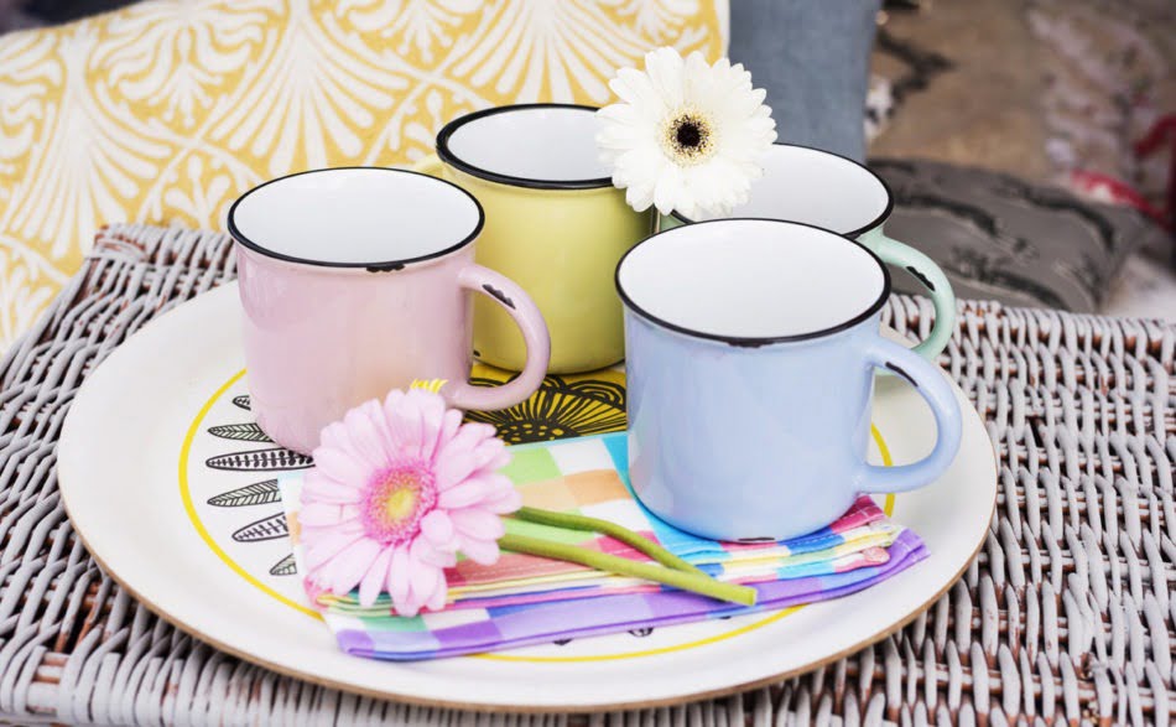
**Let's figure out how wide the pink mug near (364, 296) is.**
about 106 millimeters

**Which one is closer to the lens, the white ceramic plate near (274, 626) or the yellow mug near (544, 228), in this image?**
the white ceramic plate

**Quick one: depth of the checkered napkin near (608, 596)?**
about 581 millimeters

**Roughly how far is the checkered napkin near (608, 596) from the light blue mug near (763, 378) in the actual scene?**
about 87 millimeters

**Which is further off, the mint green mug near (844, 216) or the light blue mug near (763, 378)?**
the mint green mug

